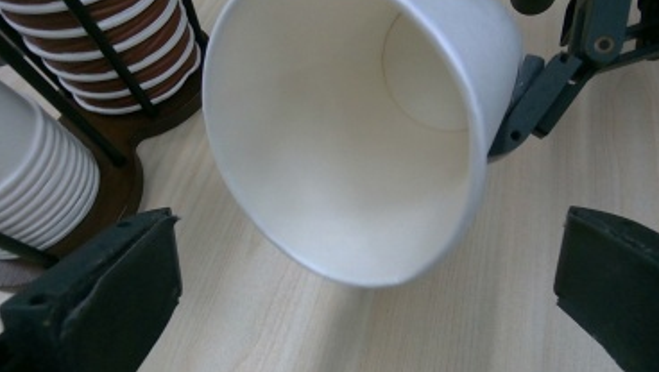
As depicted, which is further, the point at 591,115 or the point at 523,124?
the point at 591,115

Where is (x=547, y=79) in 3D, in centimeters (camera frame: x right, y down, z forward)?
(6.7, -3.3, 11.9)

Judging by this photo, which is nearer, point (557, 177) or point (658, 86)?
point (557, 177)

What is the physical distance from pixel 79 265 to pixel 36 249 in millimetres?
162

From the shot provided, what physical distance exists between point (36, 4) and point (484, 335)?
258 mm

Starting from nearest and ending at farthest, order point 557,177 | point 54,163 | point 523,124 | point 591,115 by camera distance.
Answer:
point 523,124, point 54,163, point 557,177, point 591,115

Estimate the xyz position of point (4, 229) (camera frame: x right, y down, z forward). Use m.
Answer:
(-0.151, 0.020, 0.181)

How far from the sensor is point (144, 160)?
0.800ft

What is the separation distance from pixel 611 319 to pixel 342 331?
134 mm

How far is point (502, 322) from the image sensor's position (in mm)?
181

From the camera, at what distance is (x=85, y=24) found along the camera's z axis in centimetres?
18.5

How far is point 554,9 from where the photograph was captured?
288mm

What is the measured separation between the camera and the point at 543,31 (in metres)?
0.278

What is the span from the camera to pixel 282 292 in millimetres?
196

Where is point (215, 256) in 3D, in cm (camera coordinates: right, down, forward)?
(-6.1, 3.8, 20.8)

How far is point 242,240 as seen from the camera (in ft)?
0.696

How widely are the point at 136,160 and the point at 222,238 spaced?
3.00 inches

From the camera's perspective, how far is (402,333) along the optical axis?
182 mm

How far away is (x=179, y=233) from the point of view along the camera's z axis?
217mm

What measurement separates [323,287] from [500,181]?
4.59 inches

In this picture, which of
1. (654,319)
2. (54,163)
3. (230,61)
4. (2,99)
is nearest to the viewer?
(654,319)

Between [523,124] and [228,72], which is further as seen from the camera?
[523,124]

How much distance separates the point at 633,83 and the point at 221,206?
0.274 m
